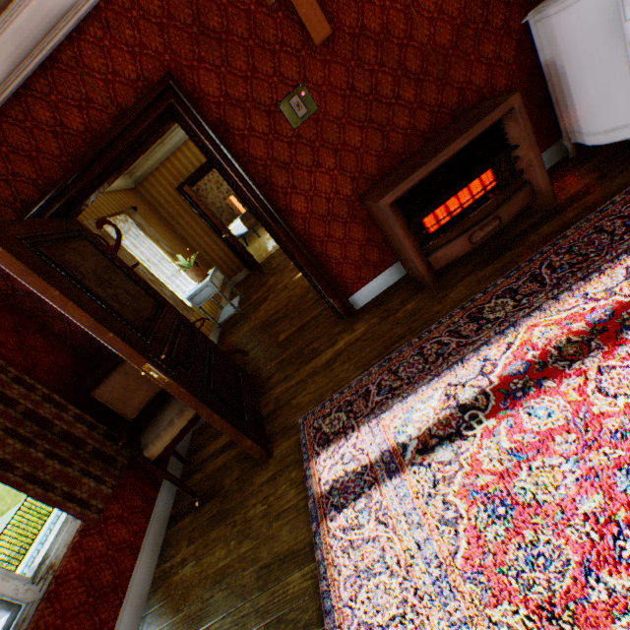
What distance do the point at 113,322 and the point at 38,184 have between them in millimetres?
1436

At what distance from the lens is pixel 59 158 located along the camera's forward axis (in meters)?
2.38

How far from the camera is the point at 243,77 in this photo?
7.66 feet

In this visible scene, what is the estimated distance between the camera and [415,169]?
2.34 m

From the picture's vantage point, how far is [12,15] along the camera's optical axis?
1941mm

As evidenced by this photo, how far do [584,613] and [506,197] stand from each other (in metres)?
2.51

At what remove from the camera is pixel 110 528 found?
7.50ft

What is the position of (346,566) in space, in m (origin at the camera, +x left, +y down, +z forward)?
(-0.16, 1.22, 1.53)

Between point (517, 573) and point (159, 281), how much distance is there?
202 inches

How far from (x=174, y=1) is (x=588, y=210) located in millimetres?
3190

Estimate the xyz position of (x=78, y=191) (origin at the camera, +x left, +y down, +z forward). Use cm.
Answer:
(184, -96, 244)

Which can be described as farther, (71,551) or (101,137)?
(101,137)

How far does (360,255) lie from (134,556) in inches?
119

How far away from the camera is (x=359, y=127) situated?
2580mm

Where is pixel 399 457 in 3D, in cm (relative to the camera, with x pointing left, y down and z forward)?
(-47, 79, 175)

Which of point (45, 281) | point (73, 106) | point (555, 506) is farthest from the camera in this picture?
point (73, 106)

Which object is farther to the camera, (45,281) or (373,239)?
(373,239)

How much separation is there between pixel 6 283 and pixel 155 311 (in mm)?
1327

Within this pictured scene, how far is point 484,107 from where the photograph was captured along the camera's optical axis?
238 centimetres

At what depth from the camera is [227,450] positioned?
114 inches

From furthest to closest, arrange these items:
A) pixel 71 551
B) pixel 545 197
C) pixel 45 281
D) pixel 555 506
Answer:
1. pixel 545 197
2. pixel 71 551
3. pixel 45 281
4. pixel 555 506

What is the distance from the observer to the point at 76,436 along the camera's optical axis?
7.79 feet

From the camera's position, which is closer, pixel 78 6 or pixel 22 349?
pixel 78 6
